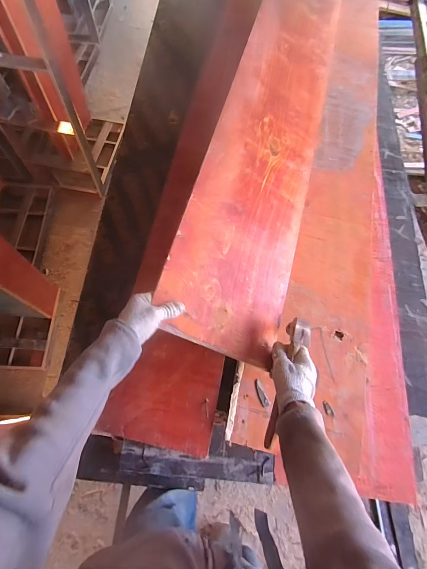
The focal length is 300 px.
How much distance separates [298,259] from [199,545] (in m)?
0.603

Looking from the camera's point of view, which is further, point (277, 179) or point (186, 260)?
point (277, 179)

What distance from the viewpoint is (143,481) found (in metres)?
0.875

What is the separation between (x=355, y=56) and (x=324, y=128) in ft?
1.145

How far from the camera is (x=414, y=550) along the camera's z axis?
1.379 meters

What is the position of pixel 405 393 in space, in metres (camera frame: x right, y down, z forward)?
(0.449, 0.250, 0.761)

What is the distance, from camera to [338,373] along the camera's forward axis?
0.736 meters

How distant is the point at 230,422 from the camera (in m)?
0.662

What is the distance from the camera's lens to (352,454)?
2.292 feet

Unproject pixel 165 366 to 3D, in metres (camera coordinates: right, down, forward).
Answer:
(-0.112, 0.185, 0.703)

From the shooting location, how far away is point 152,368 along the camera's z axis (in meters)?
0.706

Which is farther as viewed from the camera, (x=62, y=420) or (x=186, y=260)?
(x=186, y=260)

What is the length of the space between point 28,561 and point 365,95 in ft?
4.431

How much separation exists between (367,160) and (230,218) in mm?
568

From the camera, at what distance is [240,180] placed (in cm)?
71.3

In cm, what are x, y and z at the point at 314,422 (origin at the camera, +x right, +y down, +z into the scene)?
(15.4, 21.0, 49.3)

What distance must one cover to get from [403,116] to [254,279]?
2.334 metres

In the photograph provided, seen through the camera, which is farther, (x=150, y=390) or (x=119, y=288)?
(x=119, y=288)

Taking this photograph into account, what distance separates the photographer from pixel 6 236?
1588 millimetres

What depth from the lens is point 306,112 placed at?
895 millimetres

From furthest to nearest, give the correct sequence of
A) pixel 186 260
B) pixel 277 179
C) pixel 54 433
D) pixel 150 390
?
pixel 277 179
pixel 150 390
pixel 186 260
pixel 54 433

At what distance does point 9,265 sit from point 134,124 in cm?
70.8

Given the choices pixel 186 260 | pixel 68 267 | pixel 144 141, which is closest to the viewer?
pixel 186 260
